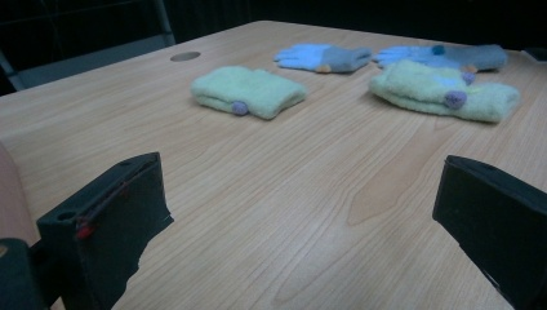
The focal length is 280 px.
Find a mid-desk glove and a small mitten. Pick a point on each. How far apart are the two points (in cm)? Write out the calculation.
Mid-desk glove: at (321, 58), depth: about 35.7 cm
Small mitten: at (240, 91), depth: about 28.0 cm
Difference across the image: about 11.1 cm
Depth difference = 35.7 - 28.0 = 7.7 cm
Total distance = sqrt(difference across the image^2 + depth difference^2) = sqrt(11.1^2 + 7.7^2) = 13.5 cm
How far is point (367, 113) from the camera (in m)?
0.260
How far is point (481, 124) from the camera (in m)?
0.228
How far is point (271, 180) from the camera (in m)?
0.196
